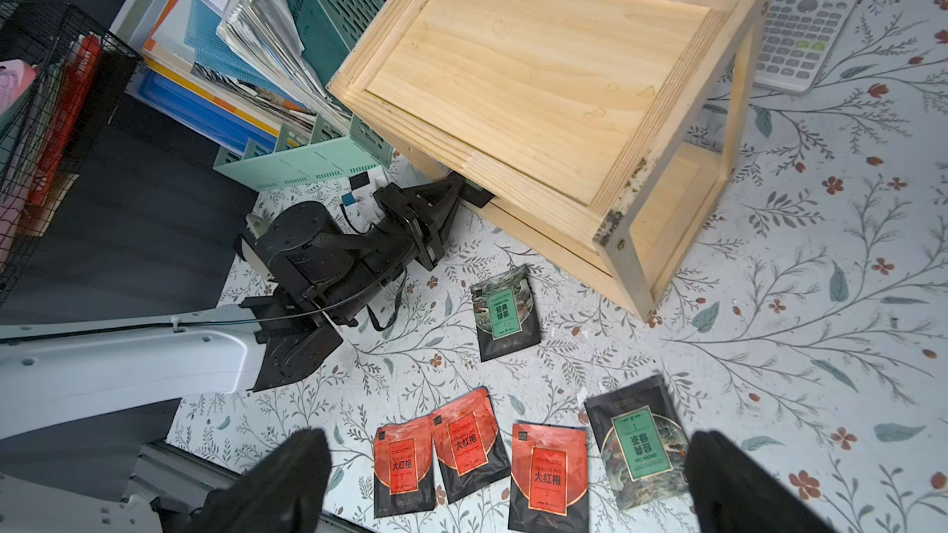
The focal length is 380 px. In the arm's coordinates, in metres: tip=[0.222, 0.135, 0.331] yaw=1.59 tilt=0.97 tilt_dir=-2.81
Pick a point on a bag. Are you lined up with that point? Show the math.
Bag: pixel (548, 503)
Where the gripper would land if lowered straight down: (648, 431)
Error right in the picture ~ -0.101 m
Error up in the picture ~ -0.060 m
Picture right, in the arm's axes = (cos(yaw), sin(yaw)) = (cos(1.59), sin(1.59)) = (-0.019, 1.000)
Picture up, in the arm's axes = (-sin(yaw), cos(yaw)) = (-1.000, -0.019)
Move = error right * picture right + error up * picture up = -0.101 * (-0.019, 1.000) + (-0.060) * (-1.000, -0.019) = (0.062, -0.100) m
New position = tip + move = (0.222, 0.135) + (0.062, -0.100) = (0.284, 0.035) m
Distance to move = sqrt(0.062**2 + (-0.100)**2) = 0.118 m
Lined up (within 0.02 m)? 0.118 >= 0.02, so no
